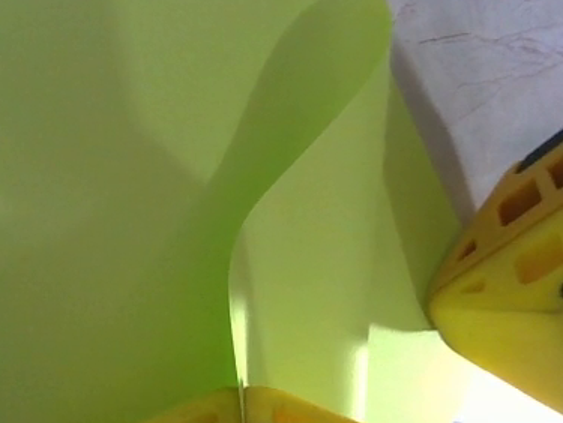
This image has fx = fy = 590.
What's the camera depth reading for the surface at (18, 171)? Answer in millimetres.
About 76 millimeters.

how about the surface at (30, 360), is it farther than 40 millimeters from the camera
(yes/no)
Yes.

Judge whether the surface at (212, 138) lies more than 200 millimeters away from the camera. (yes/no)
No.

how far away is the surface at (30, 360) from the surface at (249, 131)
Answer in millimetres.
About 49 millimeters.

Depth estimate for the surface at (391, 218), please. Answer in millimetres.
About 124 millimeters.

